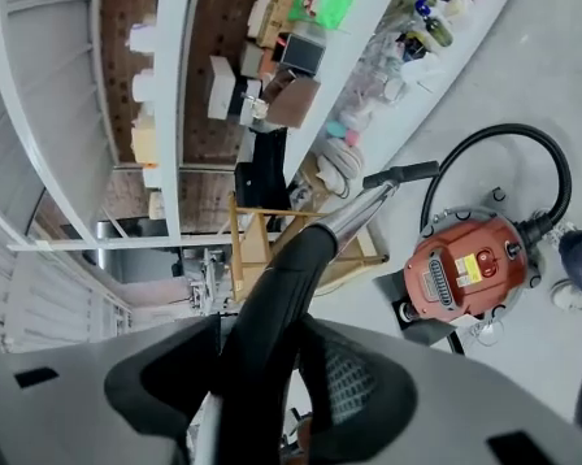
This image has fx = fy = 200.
depth reading for the surface at x=311, y=159 (centimeters) = 109.0
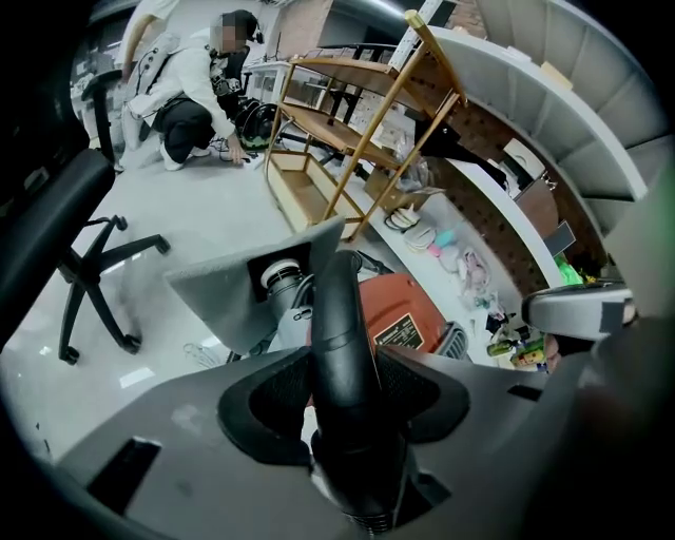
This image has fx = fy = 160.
depth reading for the surface at x=487, y=234 (centimeters) = 83.2
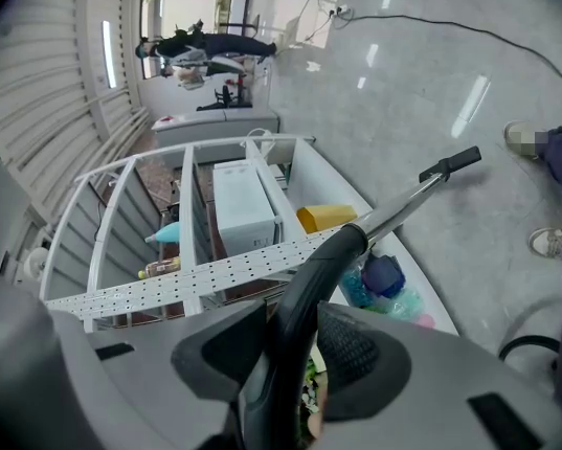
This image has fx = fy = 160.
depth reading for the surface at x=355, y=105 (centimeters) = 78.3
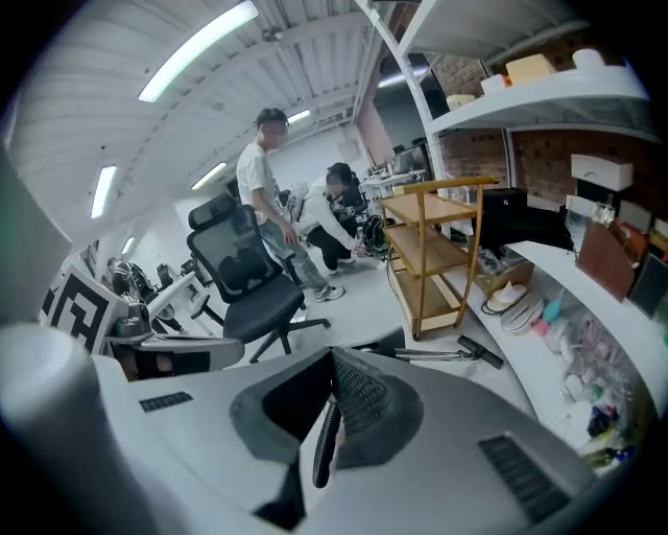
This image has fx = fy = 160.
depth reading for the surface at x=376, y=287 (centimeters) = 129.8
